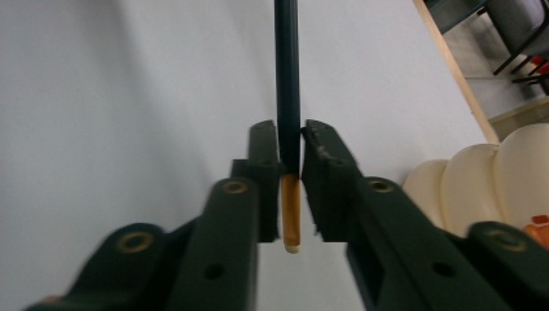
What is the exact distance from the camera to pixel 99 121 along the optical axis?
0.422ft

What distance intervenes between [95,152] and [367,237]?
0.386ft

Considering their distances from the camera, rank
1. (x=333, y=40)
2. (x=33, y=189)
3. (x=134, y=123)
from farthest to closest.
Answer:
(x=333, y=40)
(x=134, y=123)
(x=33, y=189)

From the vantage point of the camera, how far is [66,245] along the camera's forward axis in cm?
10.7

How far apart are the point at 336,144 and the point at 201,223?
0.161 ft

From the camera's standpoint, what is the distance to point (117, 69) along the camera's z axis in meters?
0.141

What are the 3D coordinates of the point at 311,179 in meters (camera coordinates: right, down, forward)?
(0.012, 0.008, 0.089)

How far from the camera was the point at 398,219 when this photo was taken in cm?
6.1

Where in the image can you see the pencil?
(286,78)

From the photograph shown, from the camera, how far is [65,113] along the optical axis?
12.3 centimetres

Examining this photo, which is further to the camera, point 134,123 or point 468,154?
point 468,154

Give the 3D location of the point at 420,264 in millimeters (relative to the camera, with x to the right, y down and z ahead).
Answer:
(26, 19, 49)

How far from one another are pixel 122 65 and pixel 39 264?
0.314ft

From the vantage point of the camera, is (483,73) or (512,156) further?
(483,73)

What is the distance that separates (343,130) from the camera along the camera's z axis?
0.696 ft

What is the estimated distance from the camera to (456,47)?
7.570ft

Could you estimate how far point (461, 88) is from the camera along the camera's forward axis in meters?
0.414

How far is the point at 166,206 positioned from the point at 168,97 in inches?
2.29
